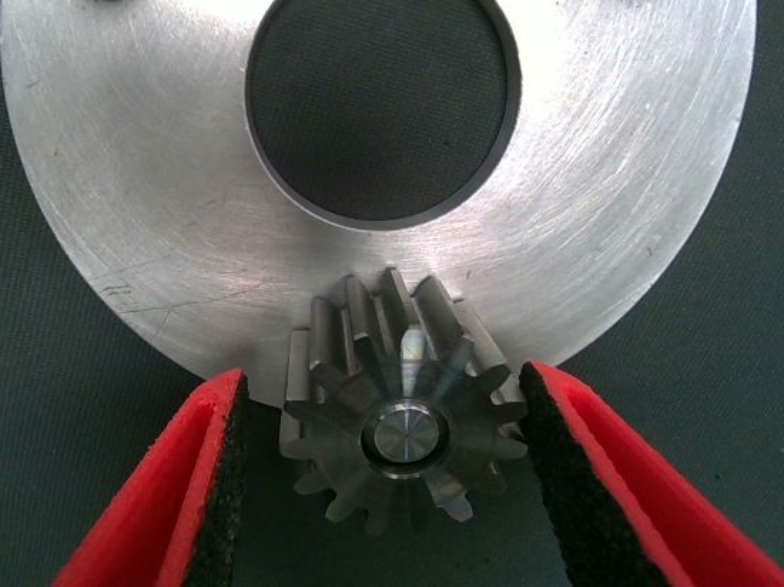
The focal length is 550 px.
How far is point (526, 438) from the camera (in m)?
0.093
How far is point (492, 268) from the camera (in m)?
0.113
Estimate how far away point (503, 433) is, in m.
0.092
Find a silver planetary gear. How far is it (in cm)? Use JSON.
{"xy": [402, 409], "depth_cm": 8.8}
